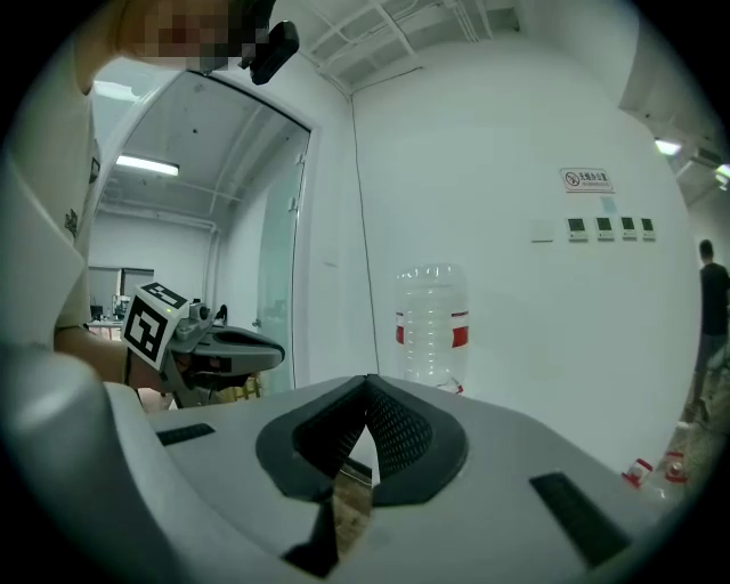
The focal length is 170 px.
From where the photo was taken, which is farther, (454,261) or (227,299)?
(227,299)

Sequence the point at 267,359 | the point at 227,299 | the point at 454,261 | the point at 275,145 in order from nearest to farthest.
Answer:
the point at 267,359, the point at 454,261, the point at 275,145, the point at 227,299

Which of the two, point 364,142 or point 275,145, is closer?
point 364,142

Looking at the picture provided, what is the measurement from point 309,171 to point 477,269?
1.03 m

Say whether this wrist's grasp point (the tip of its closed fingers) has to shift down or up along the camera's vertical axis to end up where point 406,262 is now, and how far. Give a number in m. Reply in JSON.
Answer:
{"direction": "up", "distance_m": 0.187}

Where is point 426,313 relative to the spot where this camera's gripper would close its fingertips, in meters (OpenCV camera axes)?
(0.182, 0.009, 0.375)

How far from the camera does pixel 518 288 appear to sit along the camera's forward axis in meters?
0.51

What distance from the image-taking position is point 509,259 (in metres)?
0.54

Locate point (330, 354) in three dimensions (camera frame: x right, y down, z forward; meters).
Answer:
(-0.204, 0.362, 0.953)

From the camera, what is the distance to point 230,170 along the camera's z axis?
85.08 inches

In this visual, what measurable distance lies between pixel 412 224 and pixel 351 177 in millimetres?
581

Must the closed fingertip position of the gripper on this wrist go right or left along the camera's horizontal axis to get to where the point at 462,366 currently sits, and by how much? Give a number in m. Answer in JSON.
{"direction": "right", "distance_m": 0.345}

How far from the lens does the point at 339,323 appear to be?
100.9cm

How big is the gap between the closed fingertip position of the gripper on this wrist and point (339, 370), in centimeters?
99.8

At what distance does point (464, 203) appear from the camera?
0.63 meters

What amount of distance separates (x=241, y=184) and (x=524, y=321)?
410.6 cm

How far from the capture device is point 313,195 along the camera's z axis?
89.4 cm

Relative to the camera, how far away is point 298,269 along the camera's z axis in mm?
833

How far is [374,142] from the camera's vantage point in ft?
3.03

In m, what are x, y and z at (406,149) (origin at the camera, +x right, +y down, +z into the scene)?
(0.231, -0.797, 0.794)

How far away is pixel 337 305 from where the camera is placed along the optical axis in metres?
1.01

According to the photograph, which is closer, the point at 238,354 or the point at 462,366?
the point at 238,354

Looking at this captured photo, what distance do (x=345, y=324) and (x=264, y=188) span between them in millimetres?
2419

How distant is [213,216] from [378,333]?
4616 millimetres

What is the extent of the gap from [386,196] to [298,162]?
0.62m

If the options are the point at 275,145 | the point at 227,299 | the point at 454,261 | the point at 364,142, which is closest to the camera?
the point at 454,261

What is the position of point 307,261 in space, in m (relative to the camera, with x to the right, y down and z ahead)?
(-0.305, -0.157, 0.871)
